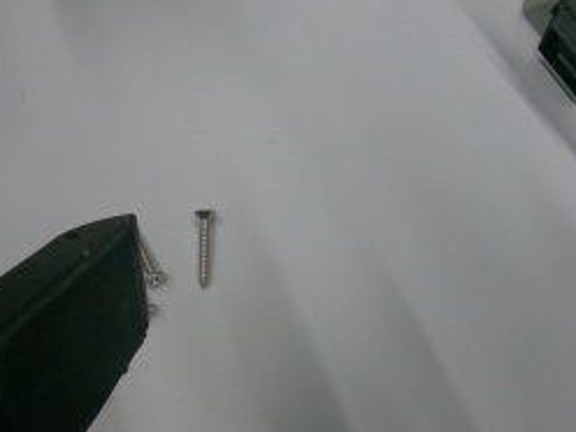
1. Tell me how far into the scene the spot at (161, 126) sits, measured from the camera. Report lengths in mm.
190
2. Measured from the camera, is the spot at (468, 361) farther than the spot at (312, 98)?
No.
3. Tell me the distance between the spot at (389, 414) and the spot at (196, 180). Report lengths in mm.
98
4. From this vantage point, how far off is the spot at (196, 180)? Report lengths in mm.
179
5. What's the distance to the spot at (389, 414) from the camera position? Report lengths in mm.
138
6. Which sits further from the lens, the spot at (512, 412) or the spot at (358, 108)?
spot at (358, 108)
